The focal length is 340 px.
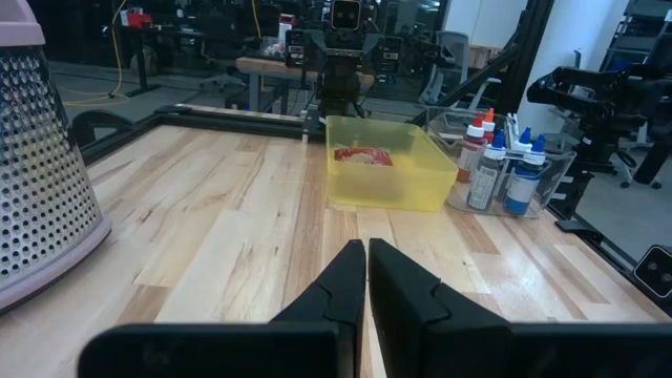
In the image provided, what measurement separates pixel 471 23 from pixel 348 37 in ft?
12.991

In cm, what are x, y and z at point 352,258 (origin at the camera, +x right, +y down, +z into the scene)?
(0.4, 1.7, 8.8)

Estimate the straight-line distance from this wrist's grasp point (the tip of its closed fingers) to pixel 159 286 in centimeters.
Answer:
27.3

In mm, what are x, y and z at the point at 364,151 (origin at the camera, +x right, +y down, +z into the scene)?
(50, -76, 637)

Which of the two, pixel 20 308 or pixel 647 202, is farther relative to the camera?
pixel 647 202

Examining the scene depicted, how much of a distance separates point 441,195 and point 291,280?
260 mm

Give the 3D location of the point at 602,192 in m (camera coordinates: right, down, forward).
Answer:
(2.337, 0.003, 2.979)

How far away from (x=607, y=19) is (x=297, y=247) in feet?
14.737

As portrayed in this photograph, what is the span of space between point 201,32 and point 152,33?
0.559 meters

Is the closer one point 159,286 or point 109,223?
point 159,286

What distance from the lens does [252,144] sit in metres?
0.681

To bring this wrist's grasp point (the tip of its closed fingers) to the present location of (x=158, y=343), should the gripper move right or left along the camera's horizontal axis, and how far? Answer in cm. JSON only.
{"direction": "left", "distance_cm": 2.9}

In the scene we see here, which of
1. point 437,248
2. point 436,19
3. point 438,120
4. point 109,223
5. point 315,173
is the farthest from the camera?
point 436,19

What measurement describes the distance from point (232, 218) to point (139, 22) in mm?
4351

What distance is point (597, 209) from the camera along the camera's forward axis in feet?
8.664

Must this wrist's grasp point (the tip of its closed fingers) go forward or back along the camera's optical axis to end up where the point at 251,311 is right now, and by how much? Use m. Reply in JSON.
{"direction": "forward", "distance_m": 0.187}

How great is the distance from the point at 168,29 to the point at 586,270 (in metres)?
4.603

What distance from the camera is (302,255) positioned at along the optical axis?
0.376 metres

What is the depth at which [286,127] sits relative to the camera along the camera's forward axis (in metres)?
0.741

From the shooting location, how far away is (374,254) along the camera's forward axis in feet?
0.305

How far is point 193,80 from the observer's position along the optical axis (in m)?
4.177

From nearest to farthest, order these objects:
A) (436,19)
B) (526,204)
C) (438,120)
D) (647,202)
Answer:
(526,204) → (438,120) → (647,202) → (436,19)

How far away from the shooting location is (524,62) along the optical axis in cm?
66.3

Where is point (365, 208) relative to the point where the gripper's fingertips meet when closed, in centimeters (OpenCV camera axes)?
(3.0, 0.4, 38.1)

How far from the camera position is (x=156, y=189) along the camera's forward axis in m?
0.469

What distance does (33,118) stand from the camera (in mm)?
263
